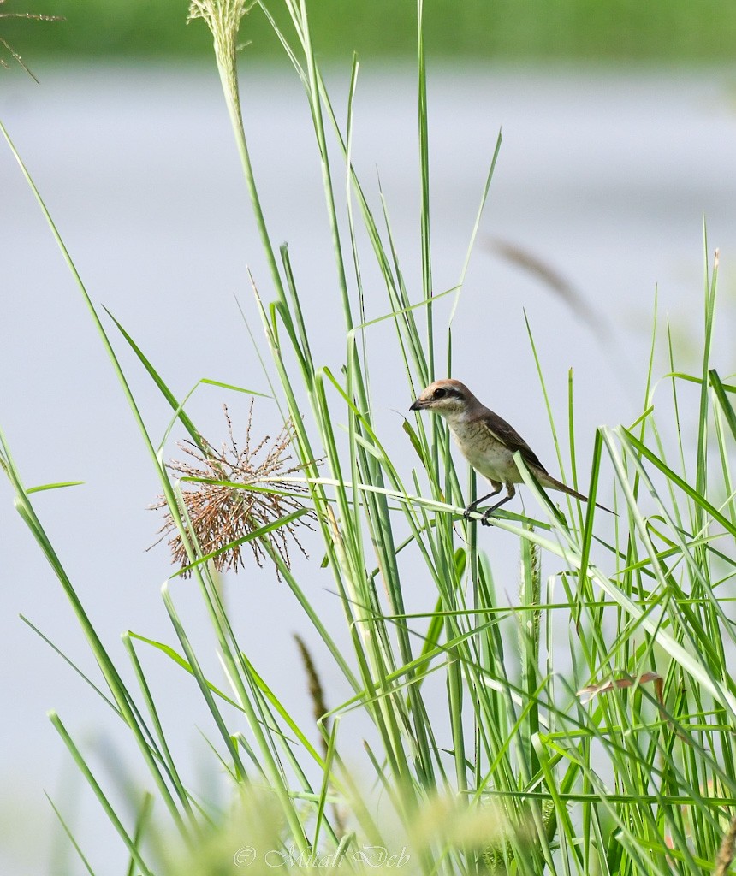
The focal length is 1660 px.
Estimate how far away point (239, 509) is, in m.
0.896
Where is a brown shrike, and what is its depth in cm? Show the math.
Location: (487, 443)
Edges: (430, 386), (612, 511)
Apparent size = sqrt((612 - 430)**2 + (511 - 386)**2) = 221 px
True size ~ 16.0 cm
Distance from the camera = focal length * true size / apparent size = 1660 * 16.0 / 221 = 120.2 cm
